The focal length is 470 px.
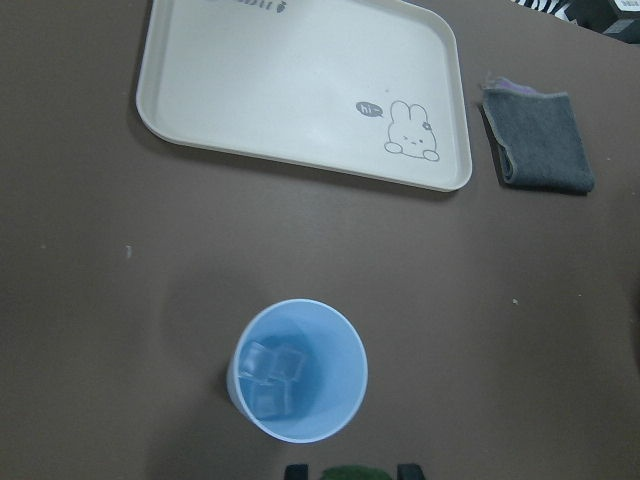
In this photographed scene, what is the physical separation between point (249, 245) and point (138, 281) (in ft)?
0.274

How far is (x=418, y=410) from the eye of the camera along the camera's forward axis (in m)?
0.360

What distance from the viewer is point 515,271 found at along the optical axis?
1.453 feet

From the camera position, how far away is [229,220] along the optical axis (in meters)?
0.359

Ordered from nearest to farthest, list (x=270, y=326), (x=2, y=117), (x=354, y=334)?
(x=354, y=334) < (x=270, y=326) < (x=2, y=117)

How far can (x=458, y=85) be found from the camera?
1.618 ft

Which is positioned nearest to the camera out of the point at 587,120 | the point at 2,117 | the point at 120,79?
the point at 2,117

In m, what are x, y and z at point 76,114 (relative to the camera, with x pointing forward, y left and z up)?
(0.344, 0.181, 0.095)

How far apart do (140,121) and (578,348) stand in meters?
0.436

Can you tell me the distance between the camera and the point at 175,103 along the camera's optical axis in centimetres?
37.4

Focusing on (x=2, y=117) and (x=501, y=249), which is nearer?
(x=2, y=117)

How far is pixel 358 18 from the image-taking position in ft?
1.582

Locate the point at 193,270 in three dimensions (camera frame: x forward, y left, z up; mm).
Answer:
(336, 92, -20)

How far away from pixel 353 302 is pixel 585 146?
1.221ft

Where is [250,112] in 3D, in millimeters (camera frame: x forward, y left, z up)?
(397, 60, 111)

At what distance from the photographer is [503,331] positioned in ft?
1.359

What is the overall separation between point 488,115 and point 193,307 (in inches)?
14.39

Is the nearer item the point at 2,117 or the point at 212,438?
the point at 212,438

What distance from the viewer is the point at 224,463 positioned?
0.299 m

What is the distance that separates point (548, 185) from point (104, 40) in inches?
17.41

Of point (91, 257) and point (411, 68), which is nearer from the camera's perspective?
point (91, 257)

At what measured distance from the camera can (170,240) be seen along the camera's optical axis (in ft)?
1.106

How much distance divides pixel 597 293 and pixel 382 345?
25.6 cm
